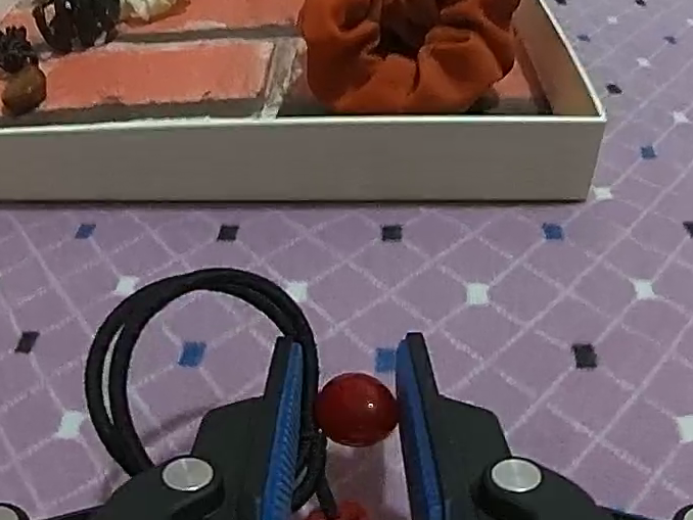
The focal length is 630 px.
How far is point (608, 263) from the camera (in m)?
0.19
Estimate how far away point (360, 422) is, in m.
0.12
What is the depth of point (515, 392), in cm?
15.2
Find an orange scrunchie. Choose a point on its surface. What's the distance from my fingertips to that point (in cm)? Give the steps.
Where the fingertips would meet: at (345, 375), depth ≈ 12.9 cm
Orange scrunchie: at (429, 41), depth ≈ 24.3 cm
Ahead = object depth - fingertip depth = 24.3 - 12.9 = 11.4 cm
Right of the fingertips ≈ 3.4 cm
Down from the fingertips ≈ -10.0 cm
Straight-line distance = √(ahead² + right² + down²) = √(11.4² + 3.4² + (-10.0)²) = 15.5 cm
